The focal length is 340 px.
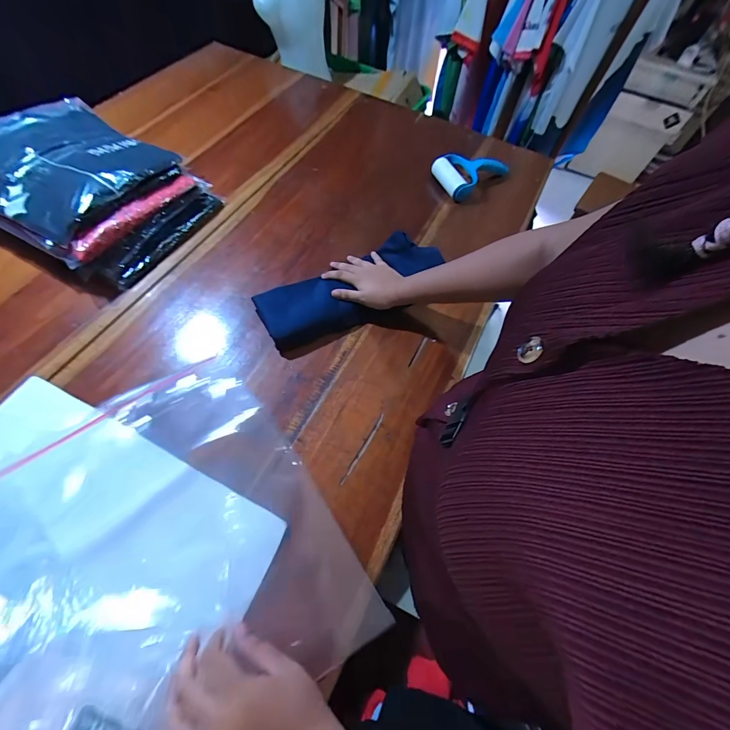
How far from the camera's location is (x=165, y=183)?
644 mm

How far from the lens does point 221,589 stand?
0.40m

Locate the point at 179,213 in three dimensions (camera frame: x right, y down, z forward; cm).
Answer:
(-37.4, -30.6, 67.8)

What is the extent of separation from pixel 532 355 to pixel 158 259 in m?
0.68

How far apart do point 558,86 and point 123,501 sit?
5.372 feet

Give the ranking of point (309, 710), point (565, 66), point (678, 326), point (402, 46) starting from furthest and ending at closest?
point (402, 46) → point (565, 66) → point (309, 710) → point (678, 326)

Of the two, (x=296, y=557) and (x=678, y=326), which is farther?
(x=296, y=557)

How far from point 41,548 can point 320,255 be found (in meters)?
0.59

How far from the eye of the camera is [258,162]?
931 millimetres

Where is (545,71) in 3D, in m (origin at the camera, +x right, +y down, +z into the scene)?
(0.593, -0.965, 1.107)

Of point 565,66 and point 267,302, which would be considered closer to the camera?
point 267,302

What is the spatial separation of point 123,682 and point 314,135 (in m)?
1.08

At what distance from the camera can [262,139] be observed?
2.843ft

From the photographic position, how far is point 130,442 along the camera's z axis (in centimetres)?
42.0

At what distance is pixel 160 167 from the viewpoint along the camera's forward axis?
648mm

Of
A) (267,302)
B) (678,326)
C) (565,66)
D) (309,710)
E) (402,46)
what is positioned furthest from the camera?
(402,46)

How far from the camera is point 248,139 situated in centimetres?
86.3

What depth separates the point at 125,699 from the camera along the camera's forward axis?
1.048 ft

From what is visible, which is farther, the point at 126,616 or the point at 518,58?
the point at 518,58

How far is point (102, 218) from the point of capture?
57.8 centimetres

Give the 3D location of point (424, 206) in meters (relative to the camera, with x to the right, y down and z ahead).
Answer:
(0.146, -0.390, 0.826)

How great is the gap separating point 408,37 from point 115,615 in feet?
6.28

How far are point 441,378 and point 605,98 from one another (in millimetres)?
1547
